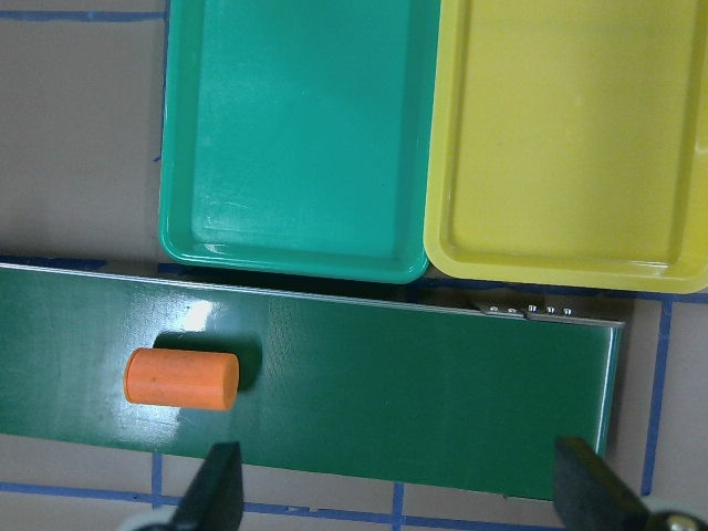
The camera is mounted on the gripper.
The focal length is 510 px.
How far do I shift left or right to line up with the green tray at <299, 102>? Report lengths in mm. left by 66 mm
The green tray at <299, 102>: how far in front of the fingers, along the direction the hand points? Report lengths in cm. 34 cm
